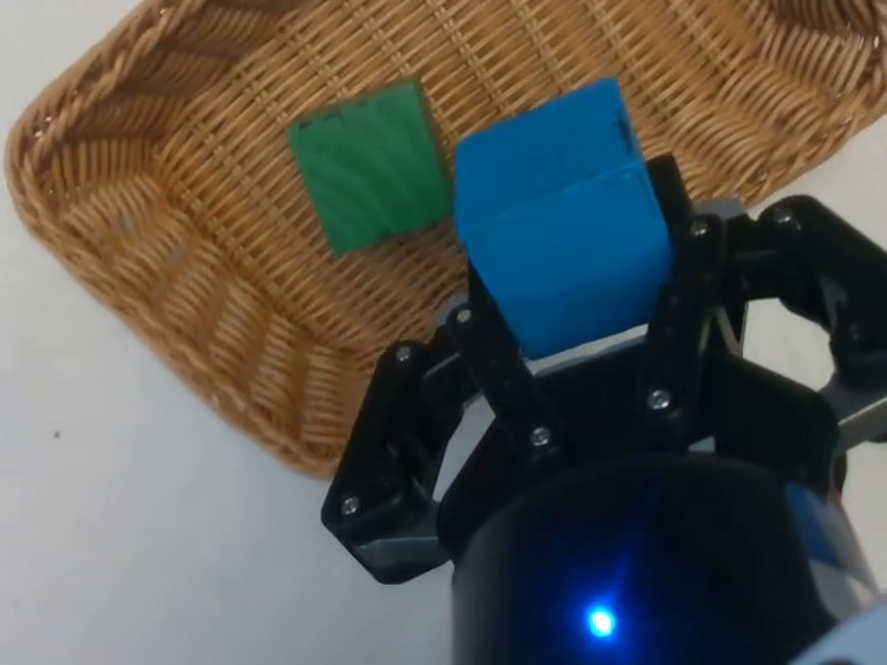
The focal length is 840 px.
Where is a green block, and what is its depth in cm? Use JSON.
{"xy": [367, 155], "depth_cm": 30.1}
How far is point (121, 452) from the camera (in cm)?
42.8
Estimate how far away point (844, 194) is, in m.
0.37
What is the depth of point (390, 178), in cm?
30.4
